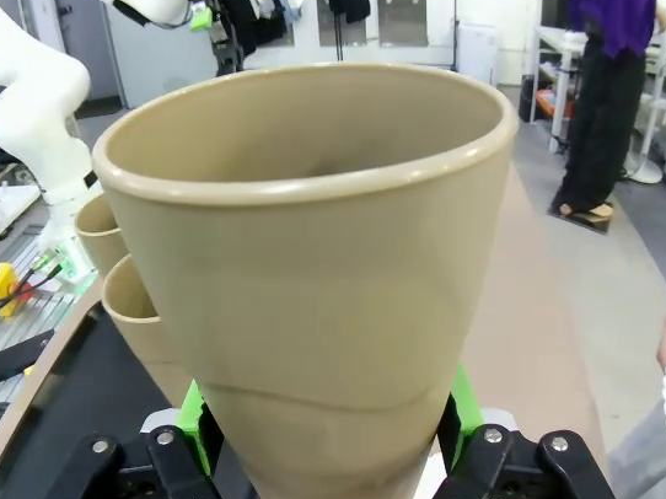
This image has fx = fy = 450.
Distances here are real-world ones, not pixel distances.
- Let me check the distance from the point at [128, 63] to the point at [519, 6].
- Approximately 355.5 centimeters.
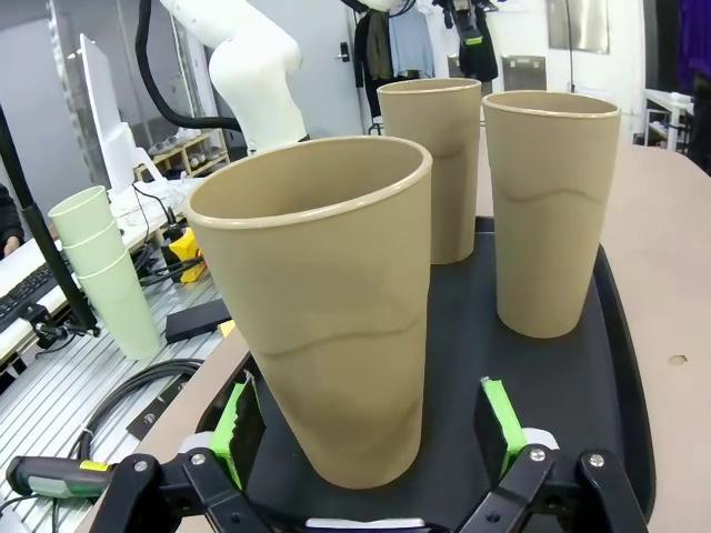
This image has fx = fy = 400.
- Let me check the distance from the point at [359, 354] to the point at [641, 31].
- Approximately 412.5 centimeters.
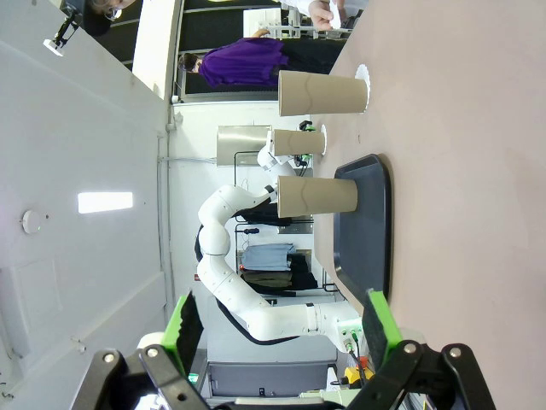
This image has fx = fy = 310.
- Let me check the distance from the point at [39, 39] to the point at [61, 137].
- Approximately 79.7 centimeters.
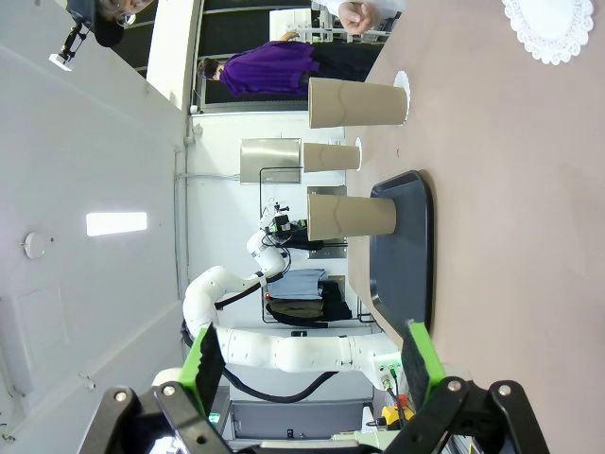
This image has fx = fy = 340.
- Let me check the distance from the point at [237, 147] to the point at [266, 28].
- Approximately 172.8 centimeters.
